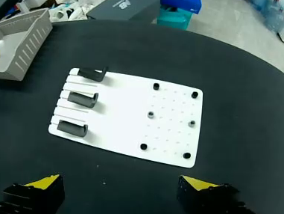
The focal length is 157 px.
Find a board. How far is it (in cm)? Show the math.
Location: (171, 119)
Edges: (119, 153), (135, 76)
Size in pixels = sqrt((135 - 119)^2 + (153 - 76)^2) = 79 px
Physical size: about 15.8 cm
Distance from the camera = focal length * physical size / size in pixels = 157 * 15.8 / 79 = 31.4 cm
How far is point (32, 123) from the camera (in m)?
0.331
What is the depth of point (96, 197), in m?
0.269
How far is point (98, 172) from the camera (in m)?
0.283
